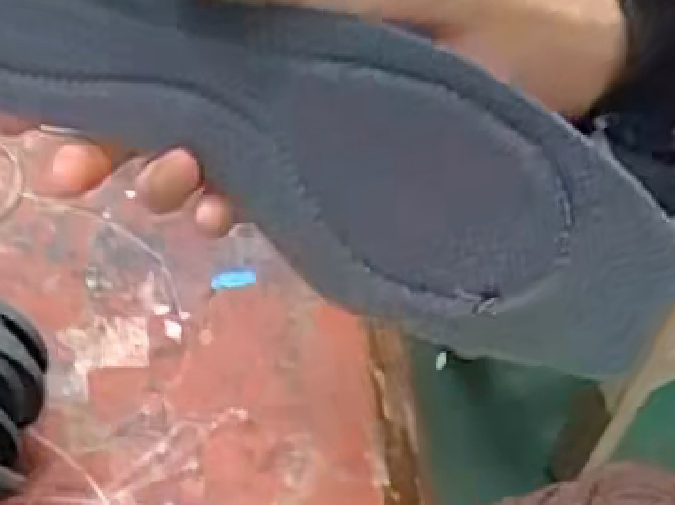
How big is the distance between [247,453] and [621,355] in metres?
0.196

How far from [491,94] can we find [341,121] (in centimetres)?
4.2

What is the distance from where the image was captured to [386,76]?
30.3 centimetres

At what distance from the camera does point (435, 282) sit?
298mm

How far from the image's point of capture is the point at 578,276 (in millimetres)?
287

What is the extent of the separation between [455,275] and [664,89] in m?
0.115

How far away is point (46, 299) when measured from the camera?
0.476 metres

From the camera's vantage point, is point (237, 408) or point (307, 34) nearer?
point (307, 34)

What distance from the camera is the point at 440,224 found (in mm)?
299

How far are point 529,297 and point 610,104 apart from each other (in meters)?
0.096

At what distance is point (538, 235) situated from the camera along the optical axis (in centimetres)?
29.1

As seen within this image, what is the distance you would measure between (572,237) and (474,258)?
26 mm

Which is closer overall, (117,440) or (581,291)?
(581,291)

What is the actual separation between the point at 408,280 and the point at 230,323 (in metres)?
0.192

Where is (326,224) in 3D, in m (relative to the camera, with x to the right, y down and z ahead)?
(-0.004, -0.008, 0.305)

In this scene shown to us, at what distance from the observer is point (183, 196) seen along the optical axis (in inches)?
12.27

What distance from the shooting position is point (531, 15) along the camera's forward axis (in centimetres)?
33.7

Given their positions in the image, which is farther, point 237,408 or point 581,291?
point 237,408

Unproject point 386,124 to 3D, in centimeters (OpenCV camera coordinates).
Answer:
(1.3, -3.6, 30.5)

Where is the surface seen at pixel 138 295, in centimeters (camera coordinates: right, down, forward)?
(-9.4, 2.0, 48.6)

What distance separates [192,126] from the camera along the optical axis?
31.6cm
